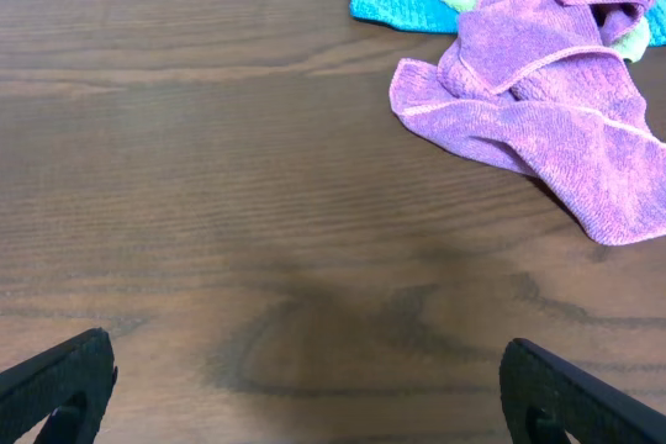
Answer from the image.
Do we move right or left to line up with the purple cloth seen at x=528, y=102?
Right.
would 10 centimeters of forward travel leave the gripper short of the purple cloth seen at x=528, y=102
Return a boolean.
True
